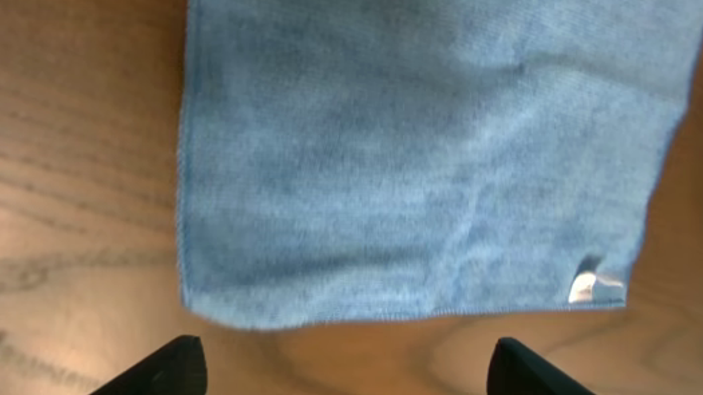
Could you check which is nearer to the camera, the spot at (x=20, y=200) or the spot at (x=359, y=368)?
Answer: the spot at (x=20, y=200)
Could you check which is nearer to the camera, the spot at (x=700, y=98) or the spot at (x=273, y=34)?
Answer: the spot at (x=273, y=34)
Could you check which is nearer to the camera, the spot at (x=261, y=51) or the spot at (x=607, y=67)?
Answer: the spot at (x=261, y=51)
